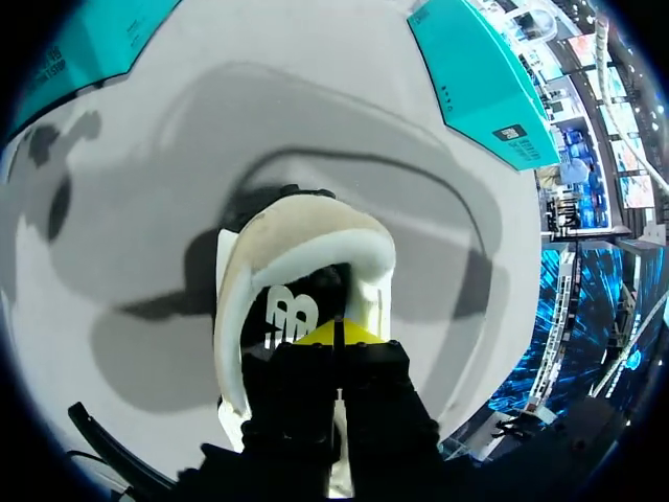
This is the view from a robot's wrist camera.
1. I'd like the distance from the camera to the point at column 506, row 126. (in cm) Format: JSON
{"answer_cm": 23.4}
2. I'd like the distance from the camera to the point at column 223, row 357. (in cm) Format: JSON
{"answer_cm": 7.4}
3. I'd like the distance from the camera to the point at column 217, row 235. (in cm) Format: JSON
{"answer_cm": 14.6}
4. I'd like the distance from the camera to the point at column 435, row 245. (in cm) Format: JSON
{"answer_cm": 24.4}
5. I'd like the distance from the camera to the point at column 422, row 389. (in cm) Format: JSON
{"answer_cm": 23.8}
